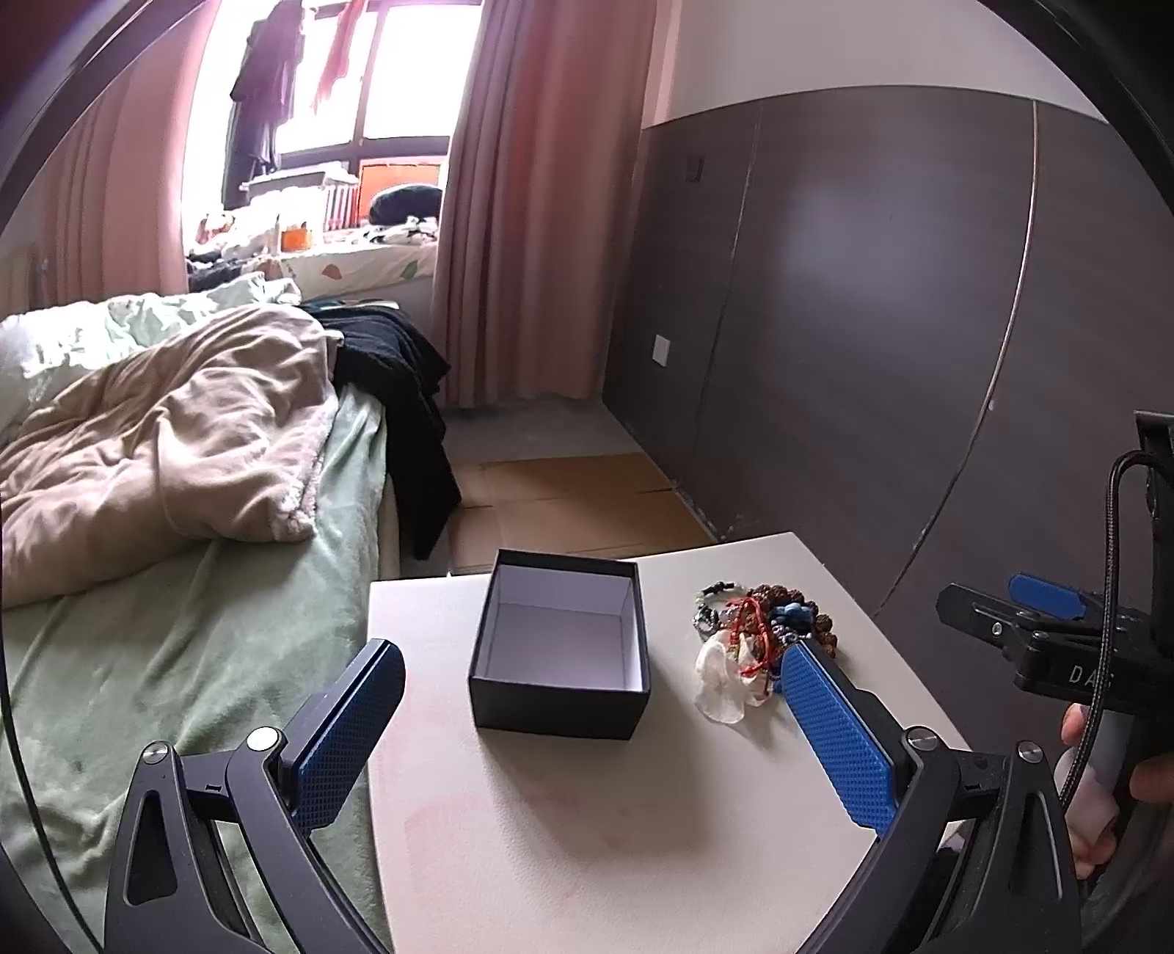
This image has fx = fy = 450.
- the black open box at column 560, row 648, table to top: 58 mm
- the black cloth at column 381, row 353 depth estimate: 742 mm
